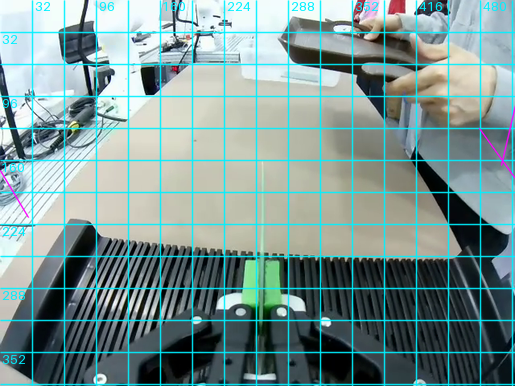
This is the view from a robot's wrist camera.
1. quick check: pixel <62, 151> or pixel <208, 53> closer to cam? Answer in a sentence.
Pretty sure it's pixel <62, 151>.
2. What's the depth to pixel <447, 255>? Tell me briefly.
31 cm.
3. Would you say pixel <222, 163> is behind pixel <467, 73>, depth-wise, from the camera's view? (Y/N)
Y
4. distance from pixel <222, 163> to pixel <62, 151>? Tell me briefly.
Somewhere around 64 cm.
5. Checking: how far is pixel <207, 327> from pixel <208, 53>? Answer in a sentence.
I'd say 199 cm.
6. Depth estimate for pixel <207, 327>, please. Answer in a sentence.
That's 10 cm.
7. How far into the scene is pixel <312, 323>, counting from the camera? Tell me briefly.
10 cm from the camera.
